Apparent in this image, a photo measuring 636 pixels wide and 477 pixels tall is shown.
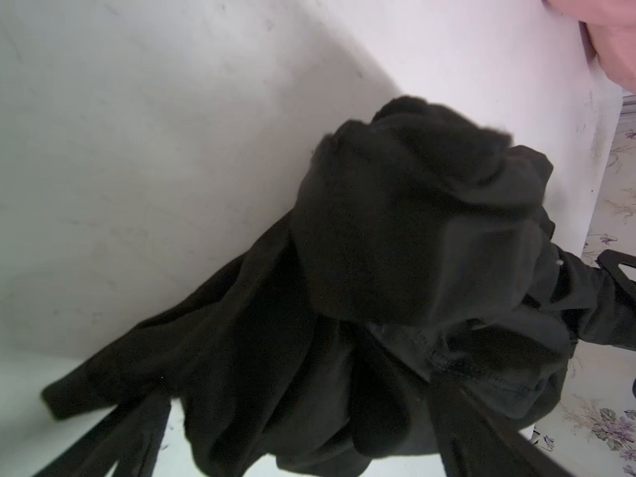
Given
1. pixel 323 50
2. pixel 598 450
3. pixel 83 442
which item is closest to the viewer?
pixel 83 442

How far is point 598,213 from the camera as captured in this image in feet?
2.203

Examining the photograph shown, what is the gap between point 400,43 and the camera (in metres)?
0.146

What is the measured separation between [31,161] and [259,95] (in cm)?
7.3

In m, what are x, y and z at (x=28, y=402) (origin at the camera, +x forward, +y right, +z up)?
(0.077, -0.089, -0.047)

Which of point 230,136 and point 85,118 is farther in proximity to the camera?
point 230,136

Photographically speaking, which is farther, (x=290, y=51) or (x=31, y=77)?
(x=290, y=51)

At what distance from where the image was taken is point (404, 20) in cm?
14.5

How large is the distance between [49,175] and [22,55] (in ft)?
0.092

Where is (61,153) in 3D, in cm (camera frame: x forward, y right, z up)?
(7.1, -7.3, 2.3)

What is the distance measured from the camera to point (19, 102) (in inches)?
2.53

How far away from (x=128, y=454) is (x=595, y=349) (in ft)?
2.878

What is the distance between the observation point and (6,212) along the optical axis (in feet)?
0.219

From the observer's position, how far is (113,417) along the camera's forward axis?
0.230 feet

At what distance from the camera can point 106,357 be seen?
80mm

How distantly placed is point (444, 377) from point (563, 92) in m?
0.411

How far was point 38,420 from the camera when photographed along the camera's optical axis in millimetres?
79
